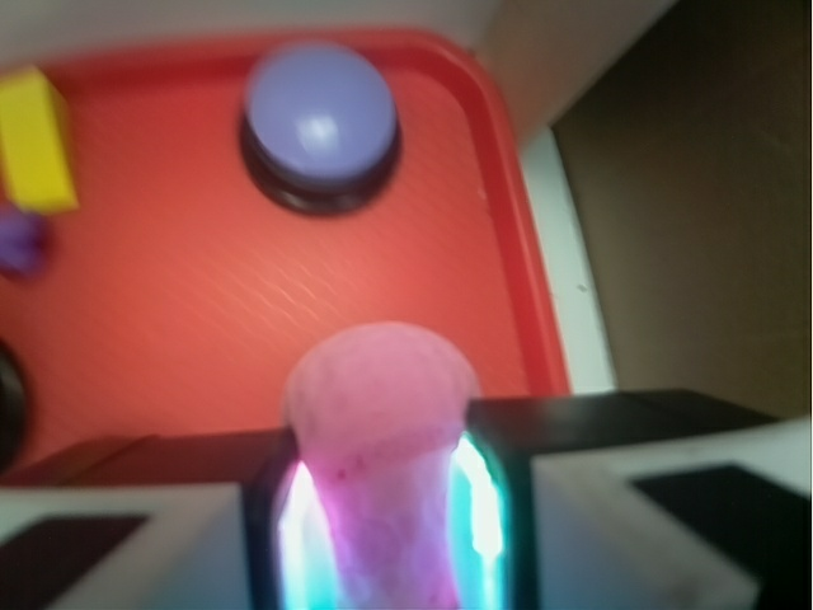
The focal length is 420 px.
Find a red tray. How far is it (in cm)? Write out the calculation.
Location: (168, 320)
Edge pixels: (51, 259), (526, 198)
Span in the image = sqrt((526 - 51)**2 + (259 - 198)**2) = 479 px
Real span ~ 25.0 cm
Distance = focal length * real span / span in the image = 420 * 25.0 / 479 = 21.9 cm
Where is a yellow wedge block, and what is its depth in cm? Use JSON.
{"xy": [34, 162], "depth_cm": 19.1}
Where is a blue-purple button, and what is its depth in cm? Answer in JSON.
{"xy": [320, 107], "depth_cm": 19.9}
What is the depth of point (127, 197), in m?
0.211
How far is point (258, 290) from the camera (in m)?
0.216
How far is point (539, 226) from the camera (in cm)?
25.3
